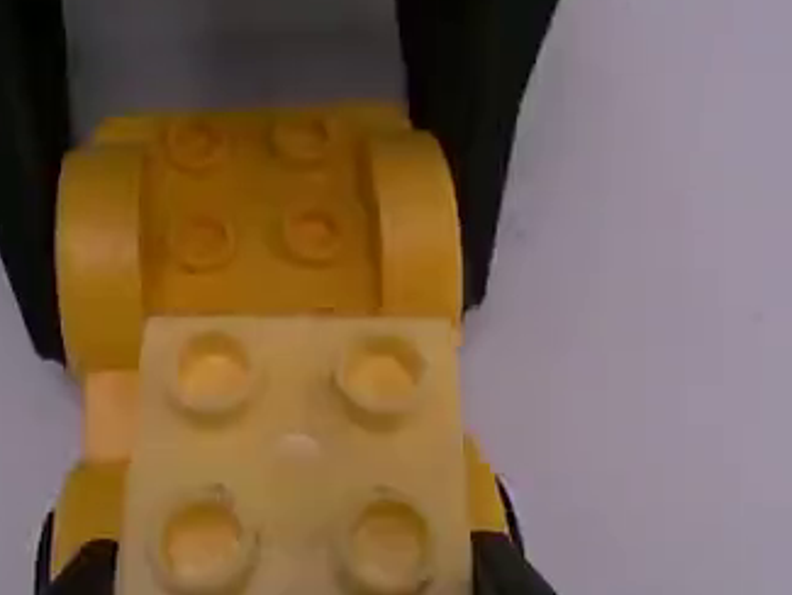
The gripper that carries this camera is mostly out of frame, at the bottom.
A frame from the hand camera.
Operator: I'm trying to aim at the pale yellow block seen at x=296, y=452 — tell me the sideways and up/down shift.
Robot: Left 0.0 inches / up 0.5 inches
